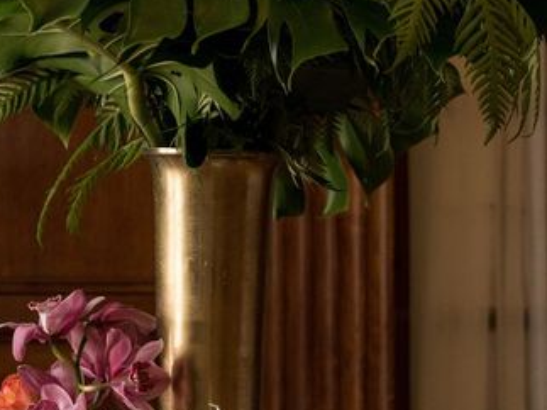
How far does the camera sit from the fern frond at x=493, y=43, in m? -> Approximately 2.678 m.
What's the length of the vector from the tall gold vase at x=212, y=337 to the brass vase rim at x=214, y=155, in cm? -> Roughly 20.7 cm in a straight line.
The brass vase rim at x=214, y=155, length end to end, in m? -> It's 0.154 m long.
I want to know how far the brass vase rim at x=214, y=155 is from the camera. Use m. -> Around 2.938 m.
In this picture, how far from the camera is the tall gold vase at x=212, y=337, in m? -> Roughly 2.930 m from the viewpoint.
